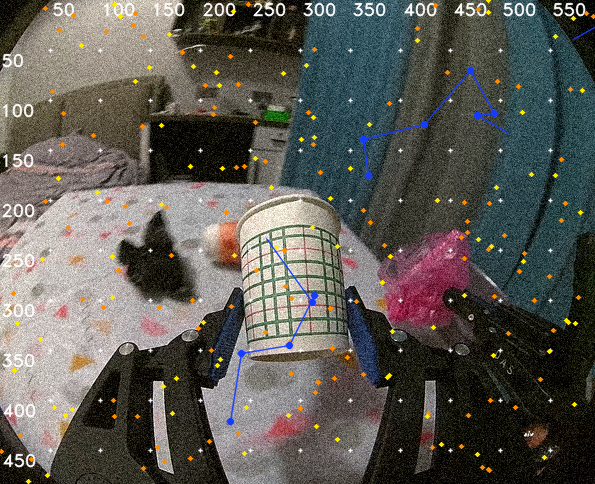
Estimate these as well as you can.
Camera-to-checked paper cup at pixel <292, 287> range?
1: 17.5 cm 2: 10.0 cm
2
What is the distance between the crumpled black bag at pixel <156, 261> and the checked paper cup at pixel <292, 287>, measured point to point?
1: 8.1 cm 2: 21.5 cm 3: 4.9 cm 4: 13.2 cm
2
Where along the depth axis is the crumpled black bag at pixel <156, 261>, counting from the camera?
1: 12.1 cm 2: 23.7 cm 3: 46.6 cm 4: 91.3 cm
2
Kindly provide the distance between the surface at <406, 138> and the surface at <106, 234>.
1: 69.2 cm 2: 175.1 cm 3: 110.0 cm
1
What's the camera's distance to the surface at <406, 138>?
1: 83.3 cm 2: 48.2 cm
2
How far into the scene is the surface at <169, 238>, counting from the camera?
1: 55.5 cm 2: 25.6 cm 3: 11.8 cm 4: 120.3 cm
2
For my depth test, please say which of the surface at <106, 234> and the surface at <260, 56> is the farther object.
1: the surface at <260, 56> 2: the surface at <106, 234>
1
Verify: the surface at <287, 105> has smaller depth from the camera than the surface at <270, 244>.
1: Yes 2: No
2
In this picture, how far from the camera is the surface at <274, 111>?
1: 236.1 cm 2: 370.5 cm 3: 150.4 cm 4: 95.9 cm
3
